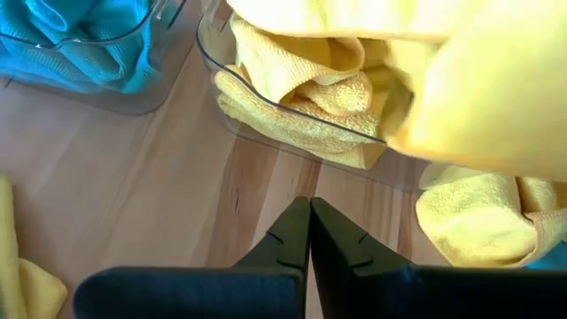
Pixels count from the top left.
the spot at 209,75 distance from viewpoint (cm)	29.8
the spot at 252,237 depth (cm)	24.7
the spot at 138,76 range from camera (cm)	23.3
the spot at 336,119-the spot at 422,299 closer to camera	spot at 422,299
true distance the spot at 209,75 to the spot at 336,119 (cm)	15.3
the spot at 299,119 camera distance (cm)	22.3
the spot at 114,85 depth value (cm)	23.8
